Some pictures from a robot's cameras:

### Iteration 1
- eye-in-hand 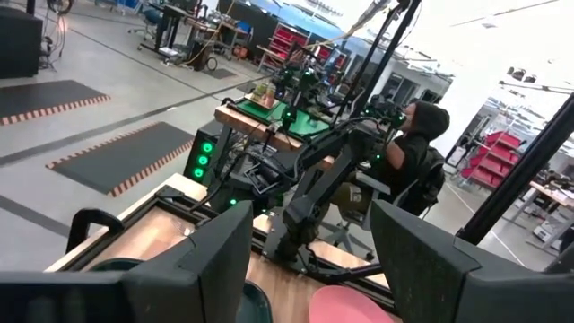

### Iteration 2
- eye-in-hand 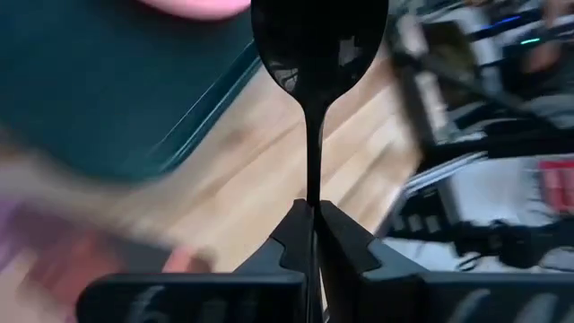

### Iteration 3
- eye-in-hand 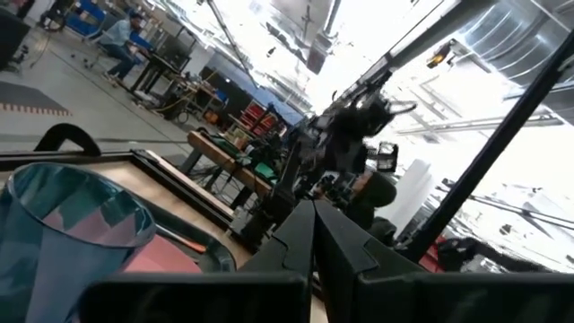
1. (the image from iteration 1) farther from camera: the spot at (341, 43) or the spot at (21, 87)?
The spot at (341, 43) is farther.
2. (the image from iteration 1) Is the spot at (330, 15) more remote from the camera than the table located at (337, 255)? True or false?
True.
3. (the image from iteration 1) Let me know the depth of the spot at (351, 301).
It's 0.74 m away.
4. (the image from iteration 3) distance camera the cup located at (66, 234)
That's 0.15 m.
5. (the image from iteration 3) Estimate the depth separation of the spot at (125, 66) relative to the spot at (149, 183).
Estimated 4.48 m.
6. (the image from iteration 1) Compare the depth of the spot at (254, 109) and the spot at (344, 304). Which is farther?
The spot at (254, 109) is the farther one.
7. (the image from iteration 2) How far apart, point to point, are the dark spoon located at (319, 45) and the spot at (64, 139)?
Around 0.20 m, point to point.
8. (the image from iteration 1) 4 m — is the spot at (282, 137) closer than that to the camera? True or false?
True.
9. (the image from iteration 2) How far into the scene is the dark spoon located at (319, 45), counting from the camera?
The depth is 0.09 m.
